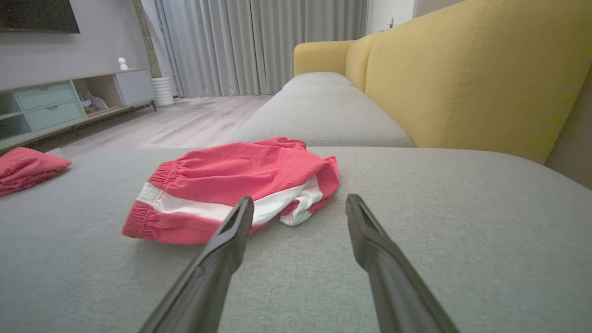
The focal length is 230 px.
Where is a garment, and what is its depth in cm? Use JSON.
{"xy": [268, 169], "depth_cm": 30.0}
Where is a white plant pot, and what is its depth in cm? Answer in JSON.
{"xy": [161, 83], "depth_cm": 299.5}
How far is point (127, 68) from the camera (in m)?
2.58
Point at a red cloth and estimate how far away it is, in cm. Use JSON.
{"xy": [44, 167], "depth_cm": 38.4}
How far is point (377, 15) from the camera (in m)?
2.45
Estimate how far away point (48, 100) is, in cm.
166.8
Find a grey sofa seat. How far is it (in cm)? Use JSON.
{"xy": [484, 215], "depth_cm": 25.8}
